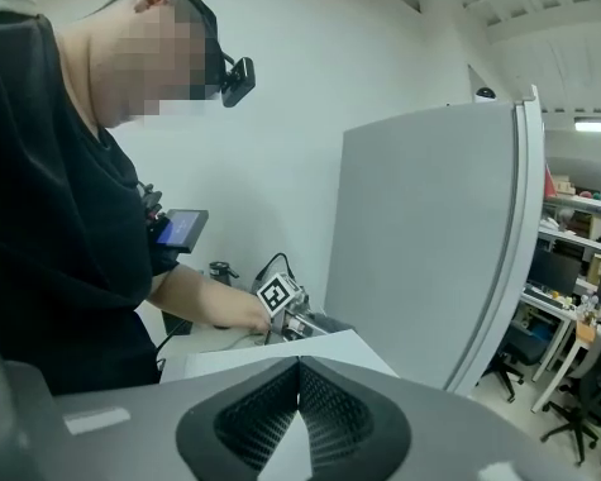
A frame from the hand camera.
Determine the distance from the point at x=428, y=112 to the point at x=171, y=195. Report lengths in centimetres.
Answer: 81.5
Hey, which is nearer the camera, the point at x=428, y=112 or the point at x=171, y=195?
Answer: point at x=428, y=112
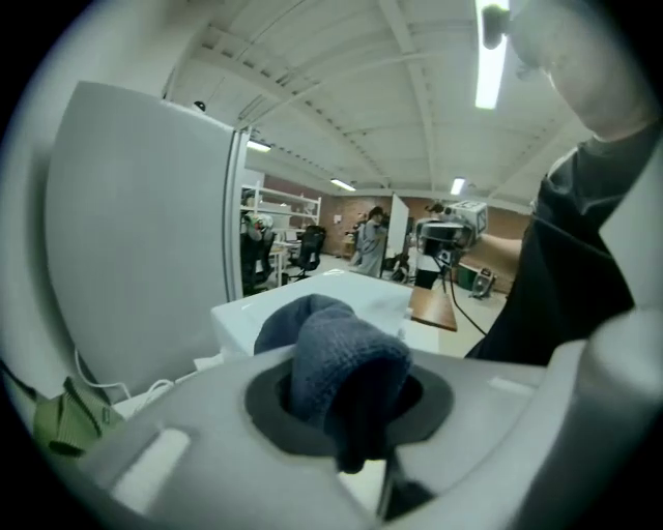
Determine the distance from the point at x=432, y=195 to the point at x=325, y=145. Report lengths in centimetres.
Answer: 341.7
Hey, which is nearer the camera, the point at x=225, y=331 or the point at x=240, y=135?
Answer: point at x=225, y=331
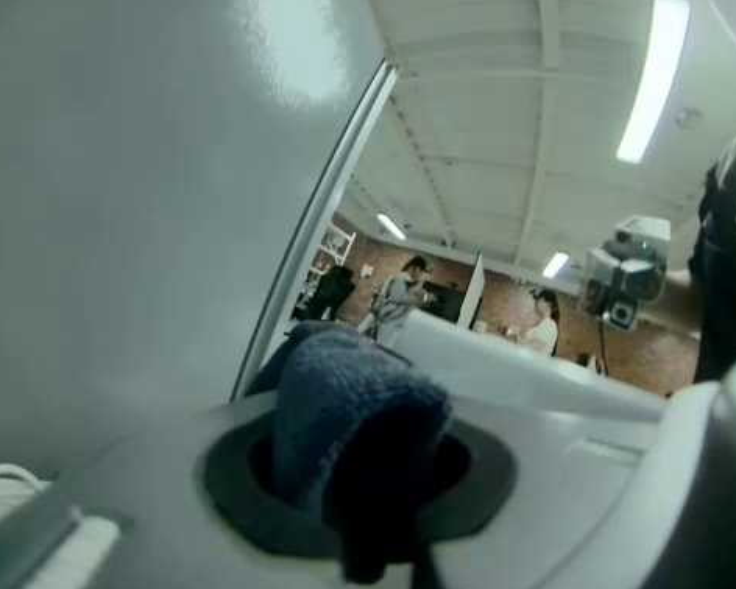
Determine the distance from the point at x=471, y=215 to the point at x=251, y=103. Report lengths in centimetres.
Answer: 428.0
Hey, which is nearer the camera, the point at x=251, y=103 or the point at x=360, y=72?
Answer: point at x=251, y=103
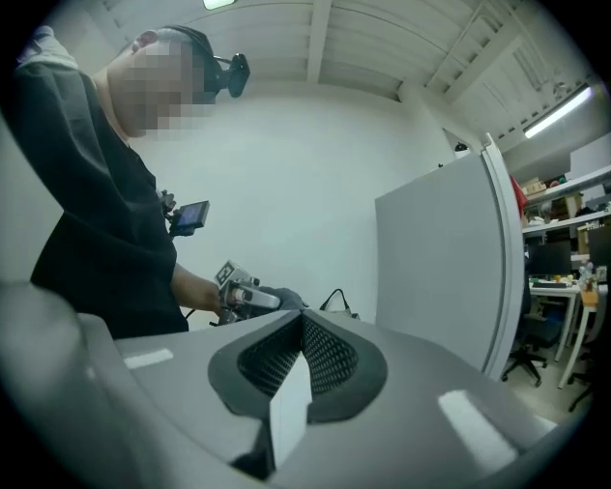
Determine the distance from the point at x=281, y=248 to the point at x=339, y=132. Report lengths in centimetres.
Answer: 89.1
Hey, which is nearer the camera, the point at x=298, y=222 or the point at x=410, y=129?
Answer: point at x=298, y=222
